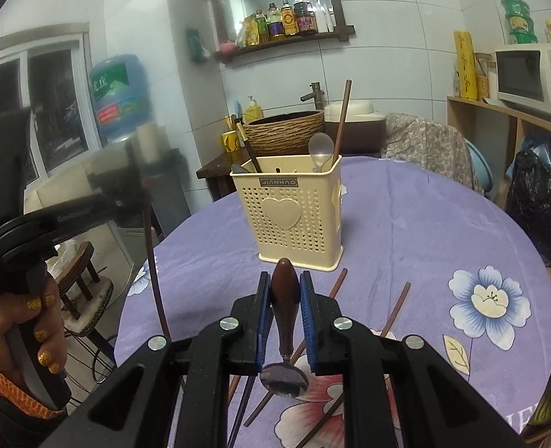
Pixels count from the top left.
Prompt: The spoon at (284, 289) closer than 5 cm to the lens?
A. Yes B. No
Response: B

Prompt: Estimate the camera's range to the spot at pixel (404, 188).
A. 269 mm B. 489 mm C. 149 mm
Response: B

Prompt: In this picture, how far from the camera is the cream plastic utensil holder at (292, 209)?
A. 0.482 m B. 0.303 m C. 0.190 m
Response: B

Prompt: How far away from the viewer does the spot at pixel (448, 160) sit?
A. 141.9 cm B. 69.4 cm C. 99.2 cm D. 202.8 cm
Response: B

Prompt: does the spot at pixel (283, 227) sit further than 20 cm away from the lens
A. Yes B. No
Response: A

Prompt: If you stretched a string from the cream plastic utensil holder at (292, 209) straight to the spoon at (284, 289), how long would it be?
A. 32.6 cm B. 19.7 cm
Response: B

